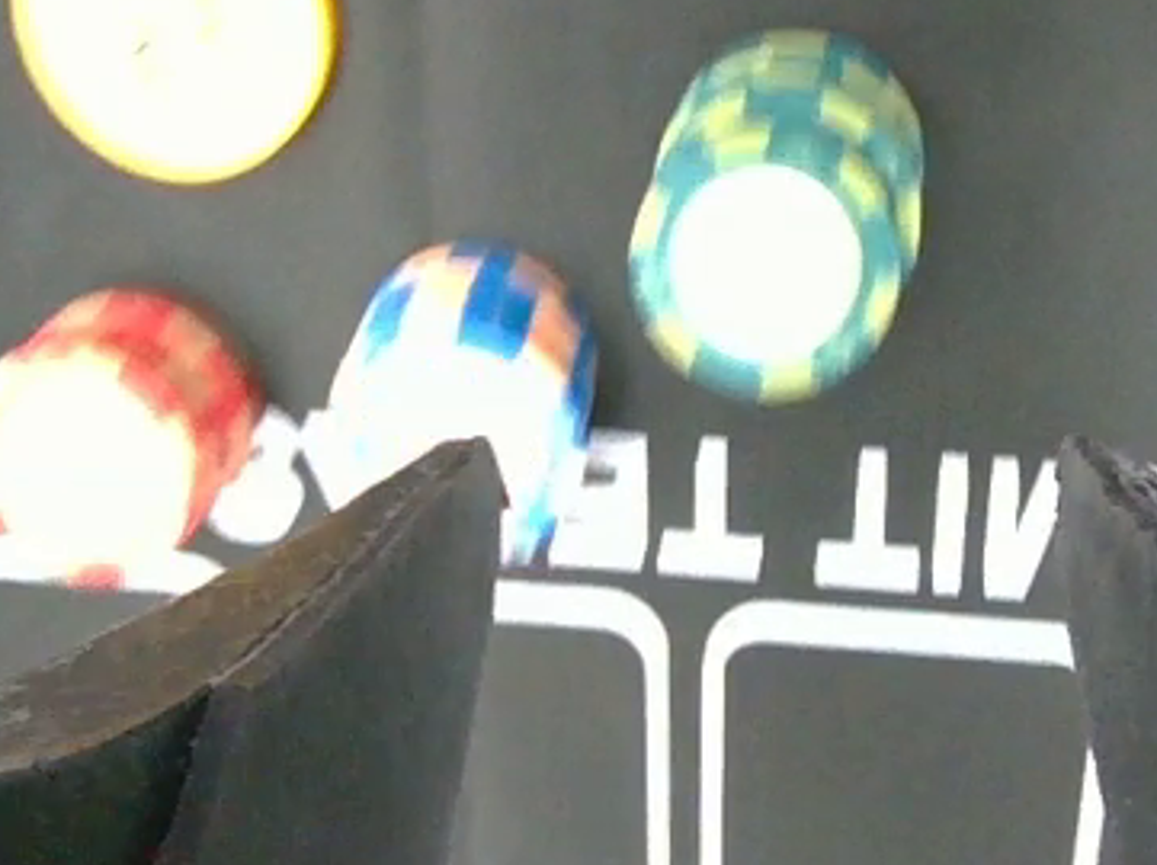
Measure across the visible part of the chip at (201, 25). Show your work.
True size ≈ 5.2 cm
Opposite edges: (14, 25), (334, 25)
Apparent size = 334 - 14 = 320 px
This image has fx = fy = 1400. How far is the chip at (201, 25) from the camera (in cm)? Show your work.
Distance = focal length × true size / apparent size = 1400 × 5.2 / 320 = 22.8 cm
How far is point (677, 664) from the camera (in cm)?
25.0
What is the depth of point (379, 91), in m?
0.221
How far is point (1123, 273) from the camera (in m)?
0.219
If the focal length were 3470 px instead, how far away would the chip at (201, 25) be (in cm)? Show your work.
Distance = focal length × true size / apparent size = 3470 × 5.2 / 320 = 56.4 cm
